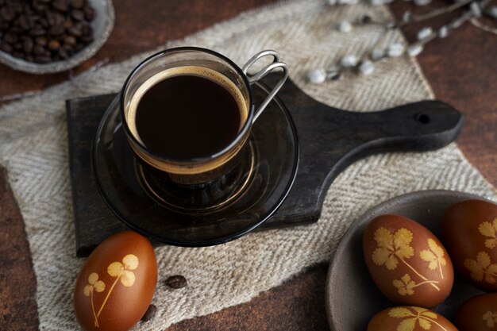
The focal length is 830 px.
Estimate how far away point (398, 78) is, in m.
0.57
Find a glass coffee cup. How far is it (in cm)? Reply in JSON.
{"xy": [194, 125], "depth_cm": 46.2}
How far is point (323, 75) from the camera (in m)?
0.56
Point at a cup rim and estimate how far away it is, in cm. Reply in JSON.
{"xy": [195, 159], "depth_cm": 43.2}
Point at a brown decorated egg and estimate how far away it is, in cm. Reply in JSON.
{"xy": [407, 261], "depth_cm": 44.7}
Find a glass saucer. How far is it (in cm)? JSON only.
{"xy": [211, 221], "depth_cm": 47.4}
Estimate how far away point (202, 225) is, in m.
0.47
